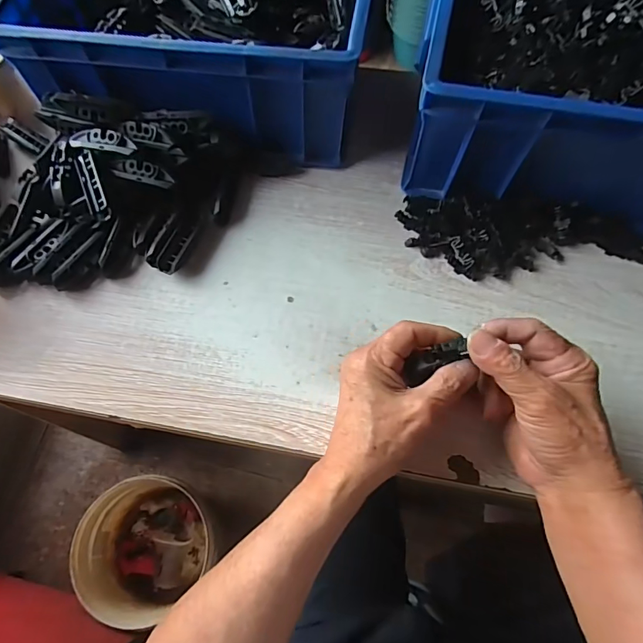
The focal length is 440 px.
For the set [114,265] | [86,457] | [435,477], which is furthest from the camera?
[86,457]

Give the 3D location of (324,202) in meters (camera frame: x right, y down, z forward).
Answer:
(0.000, -0.122, 0.470)

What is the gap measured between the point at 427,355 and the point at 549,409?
8.5 cm

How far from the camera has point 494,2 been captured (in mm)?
415

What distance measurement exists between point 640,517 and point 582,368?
97 millimetres

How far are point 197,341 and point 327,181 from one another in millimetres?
221

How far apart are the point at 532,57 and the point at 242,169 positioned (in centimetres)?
27.1

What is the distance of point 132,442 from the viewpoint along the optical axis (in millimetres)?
1033

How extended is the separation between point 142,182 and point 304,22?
0.716 feet

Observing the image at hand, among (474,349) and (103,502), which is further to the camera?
(103,502)

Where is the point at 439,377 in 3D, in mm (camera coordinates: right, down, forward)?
(82, 42, 320)

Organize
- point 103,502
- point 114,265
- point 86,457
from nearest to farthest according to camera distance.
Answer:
point 114,265 → point 103,502 → point 86,457

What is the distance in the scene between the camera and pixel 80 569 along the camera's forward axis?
755 mm

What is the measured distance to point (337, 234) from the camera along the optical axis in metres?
0.452

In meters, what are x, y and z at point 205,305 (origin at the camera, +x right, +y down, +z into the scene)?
(-0.114, -0.013, 0.415)

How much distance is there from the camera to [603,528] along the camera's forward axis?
283 millimetres

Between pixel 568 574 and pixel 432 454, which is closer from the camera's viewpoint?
pixel 568 574

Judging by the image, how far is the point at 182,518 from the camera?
960mm

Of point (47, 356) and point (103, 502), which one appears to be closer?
point (47, 356)

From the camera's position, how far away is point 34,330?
0.398 meters

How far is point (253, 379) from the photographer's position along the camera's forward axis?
0.385 metres

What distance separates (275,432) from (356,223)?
225mm

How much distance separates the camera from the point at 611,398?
0.390m
